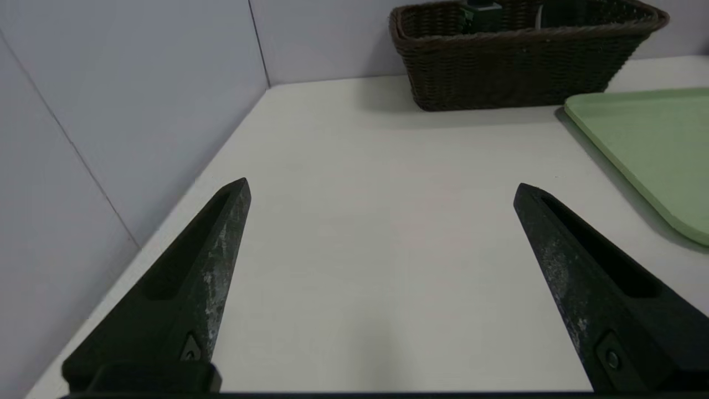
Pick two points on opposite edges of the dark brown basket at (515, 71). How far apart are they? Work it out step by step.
True span ≈ 25.6 cm
Opposite edges: (401, 57), (638, 46)
Span in the image = √((638 - 401)² + (57 - 46)²) = 237 px
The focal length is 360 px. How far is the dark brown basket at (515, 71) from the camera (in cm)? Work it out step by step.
Depth = focal length × true span / span in the image = 360 × 25.6 / 237 = 38.9 cm
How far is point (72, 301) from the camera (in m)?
0.265
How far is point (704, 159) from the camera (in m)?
0.323
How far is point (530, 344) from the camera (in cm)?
20.5
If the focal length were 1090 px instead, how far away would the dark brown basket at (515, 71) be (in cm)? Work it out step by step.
Depth = focal length × true span / span in the image = 1090 × 25.6 / 237 = 117.7 cm
